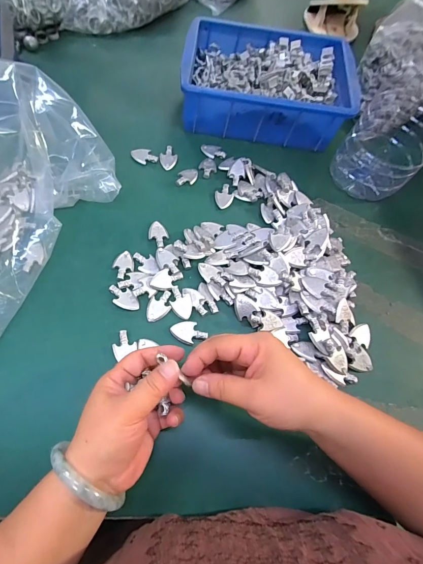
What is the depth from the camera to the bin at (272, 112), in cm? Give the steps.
Edge pixels: (180, 72), (360, 99)
Real size across the line of sight ≈ 28.0 cm
Size in pixels = √((360 - 180)² + (99 - 72)²) = 182 px
Focal length ≈ 300 px
Depth = focal length × real size / size in pixels = 300 × 28.0 / 182 = 46.2 cm
